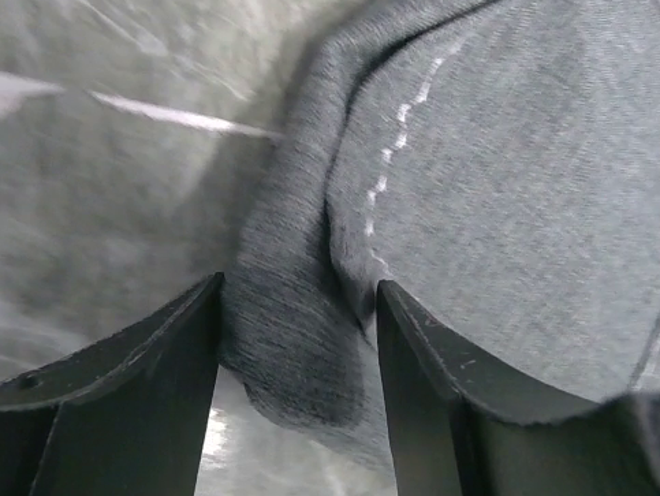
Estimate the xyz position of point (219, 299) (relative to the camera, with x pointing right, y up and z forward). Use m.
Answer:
(-0.029, -0.014, 0.142)

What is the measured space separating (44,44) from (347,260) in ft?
0.307

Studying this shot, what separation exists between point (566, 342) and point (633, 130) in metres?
0.098

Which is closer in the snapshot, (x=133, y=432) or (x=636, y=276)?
(x=133, y=432)

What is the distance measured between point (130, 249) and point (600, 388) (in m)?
0.221

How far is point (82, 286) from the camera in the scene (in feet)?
0.445

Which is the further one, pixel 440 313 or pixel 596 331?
pixel 596 331

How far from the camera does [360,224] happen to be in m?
0.160

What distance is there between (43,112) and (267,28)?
0.064m

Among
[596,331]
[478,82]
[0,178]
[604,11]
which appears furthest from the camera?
[596,331]

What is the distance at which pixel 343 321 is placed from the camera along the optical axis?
0.501 ft

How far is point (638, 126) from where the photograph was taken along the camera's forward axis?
0.236m

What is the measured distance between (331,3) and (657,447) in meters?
0.153

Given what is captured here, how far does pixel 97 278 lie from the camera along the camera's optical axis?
0.449 feet

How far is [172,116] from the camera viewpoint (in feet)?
0.460

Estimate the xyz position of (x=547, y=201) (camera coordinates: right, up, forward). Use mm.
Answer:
(87, 19, 215)

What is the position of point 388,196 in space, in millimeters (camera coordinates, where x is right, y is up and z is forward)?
(19, 17, 173)

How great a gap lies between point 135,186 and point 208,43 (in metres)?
0.043

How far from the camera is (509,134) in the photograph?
0.199m

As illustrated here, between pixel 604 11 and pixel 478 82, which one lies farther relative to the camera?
pixel 604 11

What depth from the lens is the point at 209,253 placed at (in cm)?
15.1

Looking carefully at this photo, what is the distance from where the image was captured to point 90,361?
0.285 ft

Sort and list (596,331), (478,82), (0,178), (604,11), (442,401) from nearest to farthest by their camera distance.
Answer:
(442,401) → (0,178) → (478,82) → (604,11) → (596,331)
